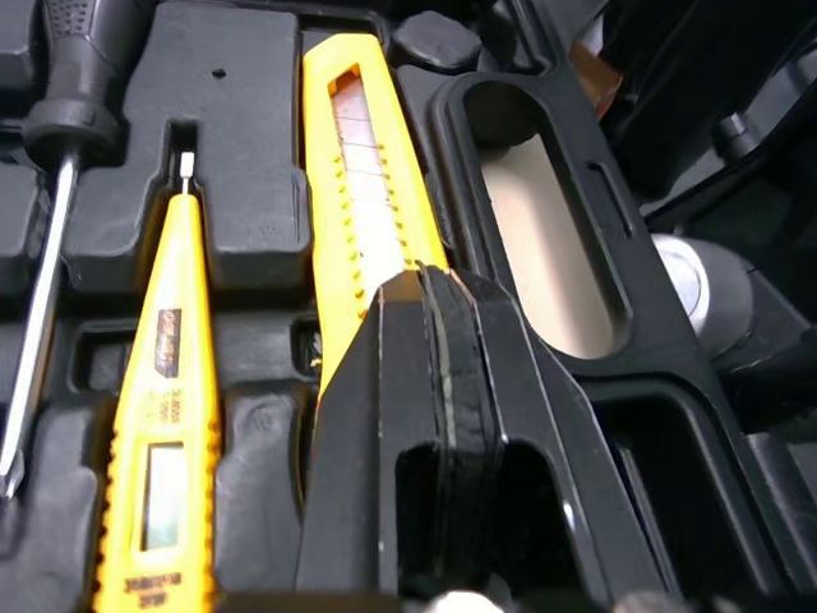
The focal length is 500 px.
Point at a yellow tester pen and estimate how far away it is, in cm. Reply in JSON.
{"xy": [158, 422], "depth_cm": 8.6}
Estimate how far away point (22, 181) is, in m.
0.107
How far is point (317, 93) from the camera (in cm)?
12.9
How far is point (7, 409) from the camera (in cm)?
8.4
